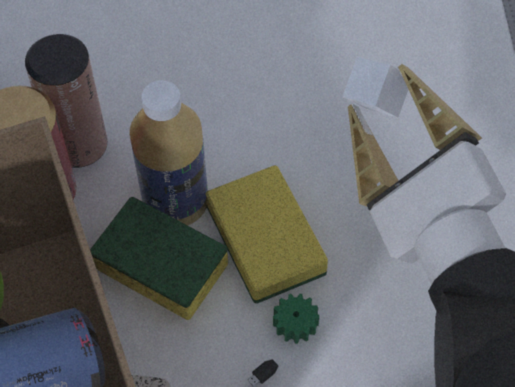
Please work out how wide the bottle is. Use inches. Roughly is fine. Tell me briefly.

2 in

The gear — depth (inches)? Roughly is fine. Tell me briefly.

Roughly 37 in.

